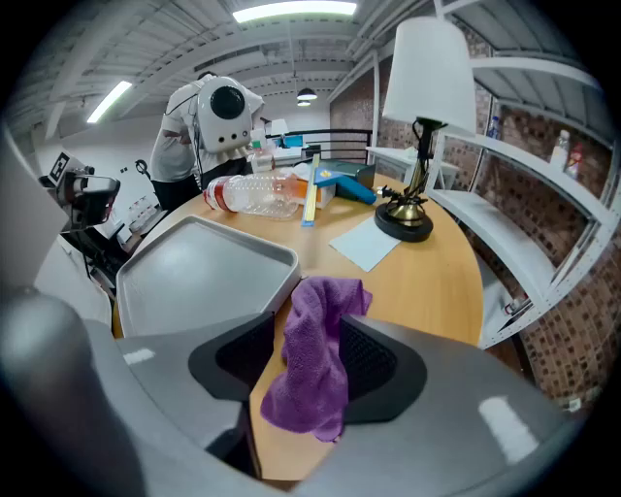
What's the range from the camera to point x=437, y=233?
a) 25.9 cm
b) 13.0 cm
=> a)
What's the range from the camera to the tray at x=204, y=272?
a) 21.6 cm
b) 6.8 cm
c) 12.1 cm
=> a)
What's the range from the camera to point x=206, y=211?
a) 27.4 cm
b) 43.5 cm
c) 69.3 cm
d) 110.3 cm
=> b)
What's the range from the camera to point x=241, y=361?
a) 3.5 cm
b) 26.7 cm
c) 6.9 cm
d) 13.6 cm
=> c)
